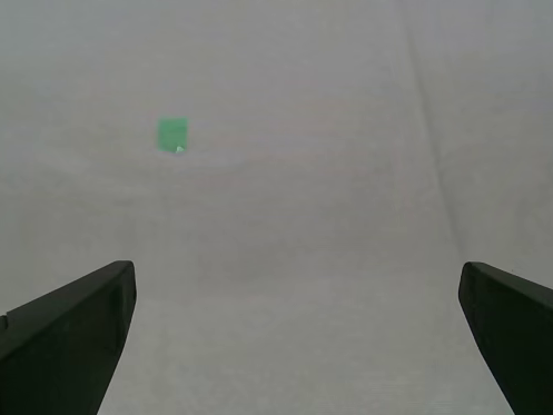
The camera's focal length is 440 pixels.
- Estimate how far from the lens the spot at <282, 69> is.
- About 31.5 cm
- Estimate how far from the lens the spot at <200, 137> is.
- About 28.8 cm
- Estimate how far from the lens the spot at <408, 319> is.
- About 24.7 cm
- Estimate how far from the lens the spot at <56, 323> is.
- About 7.1 cm
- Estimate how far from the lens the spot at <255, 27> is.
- About 33.1 cm
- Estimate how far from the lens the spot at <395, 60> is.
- About 32.4 cm
